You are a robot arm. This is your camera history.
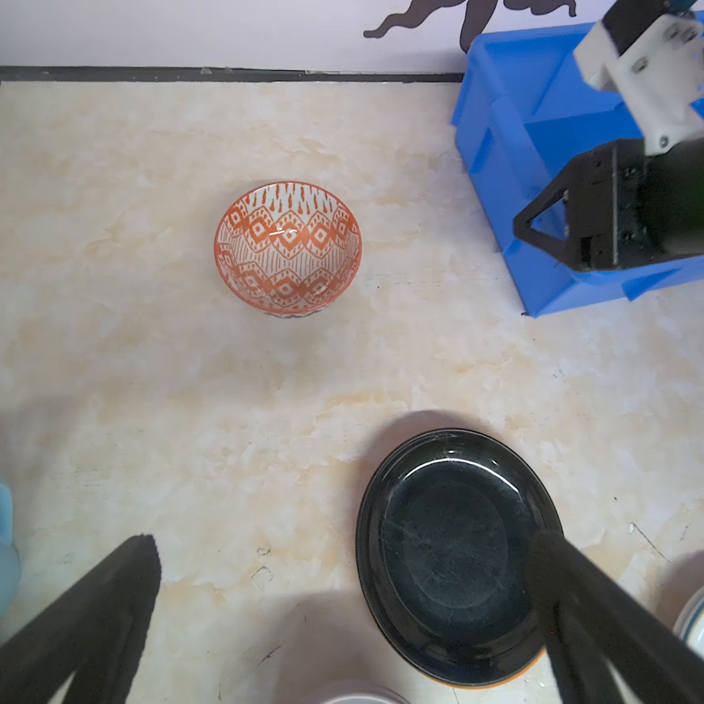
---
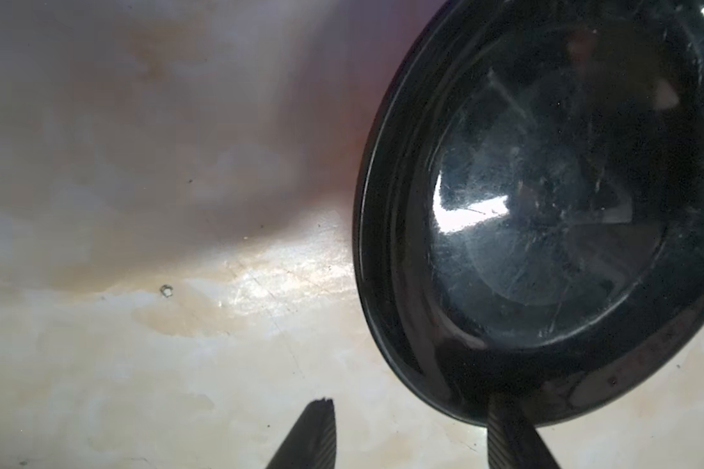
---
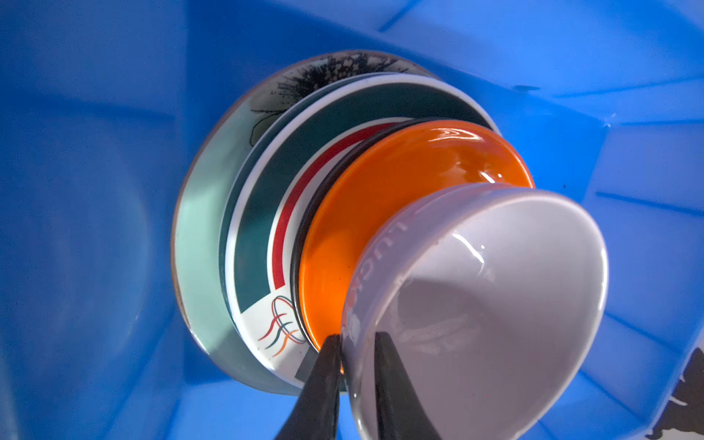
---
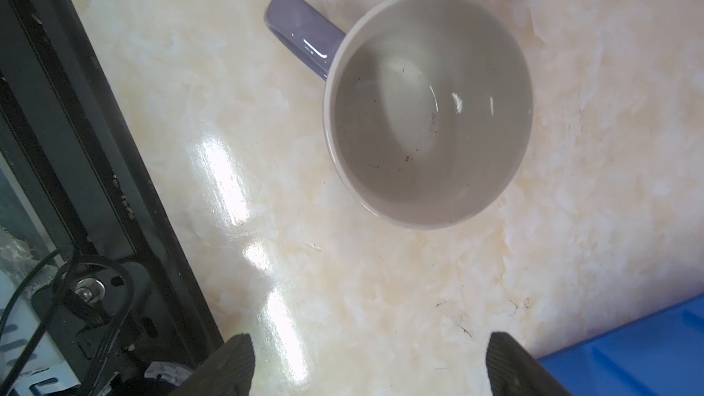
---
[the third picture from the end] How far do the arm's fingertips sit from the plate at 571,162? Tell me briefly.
My estimate: 8.6 centimeters.

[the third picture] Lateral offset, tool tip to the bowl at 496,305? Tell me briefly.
Something like 8.0 centimeters to the right.

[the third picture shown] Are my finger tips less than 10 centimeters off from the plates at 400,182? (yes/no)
Yes

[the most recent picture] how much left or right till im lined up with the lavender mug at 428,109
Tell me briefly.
Something like 4.5 centimeters to the right.

